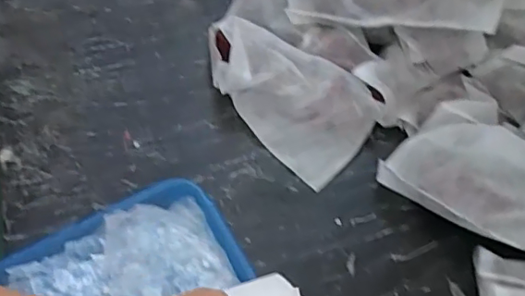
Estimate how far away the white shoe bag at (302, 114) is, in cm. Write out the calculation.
Endpoints: (210, 27), (356, 153)
Real size ~ 29.0 cm
Apparent size = sqrt((356 - 210)**2 + (153 - 27)**2) = 193 px
Focal length ~ 530 px
Distance from the camera = focal length * real size / apparent size = 530 * 29.0 / 193 = 79.6 cm
